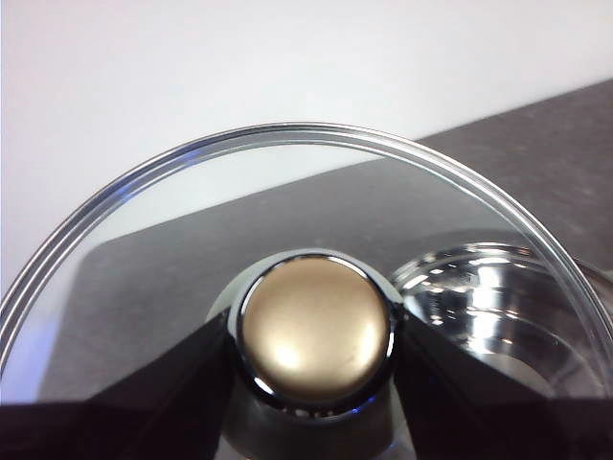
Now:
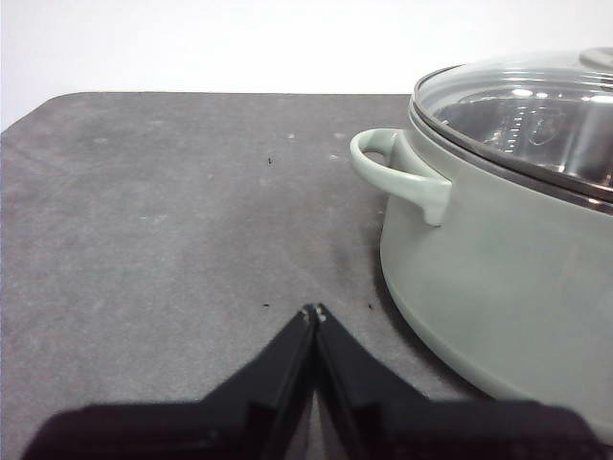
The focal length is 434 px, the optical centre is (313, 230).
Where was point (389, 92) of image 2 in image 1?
[355, 166]
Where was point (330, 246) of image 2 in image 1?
hidden
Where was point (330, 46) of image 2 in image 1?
[295, 150]
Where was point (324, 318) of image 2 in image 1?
on the gripper
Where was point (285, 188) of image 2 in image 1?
hidden
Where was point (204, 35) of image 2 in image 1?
[189, 176]
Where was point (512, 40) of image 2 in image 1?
[449, 97]
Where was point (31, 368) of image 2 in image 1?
out of view
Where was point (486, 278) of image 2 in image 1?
out of view
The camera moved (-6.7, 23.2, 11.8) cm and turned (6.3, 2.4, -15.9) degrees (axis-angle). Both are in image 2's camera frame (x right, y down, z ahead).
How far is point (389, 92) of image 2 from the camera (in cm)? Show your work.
Match in image 1: (355, 166)
Lens distortion: small
Without the rotation = (355, 166) rotated by (-6.3, -2.4, 15.9) degrees = (346, 225)
Shift in y = 225 − 92 = 133 px
Pixels from centre = 225 − 230 = -5 px
Depth = (focal length × move down − pixels from centre × move ahead) ÷ shift = (434 × 23.2 − (-5) × 11.8) ÷ 133 = (10068.8 − (-59)) ÷ 133 = 10127.8 ÷ 133 = 76.1 cm
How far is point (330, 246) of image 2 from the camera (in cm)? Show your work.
Match in image 1: hidden, so can't triangulate
Depth ≈ 36.6 cm
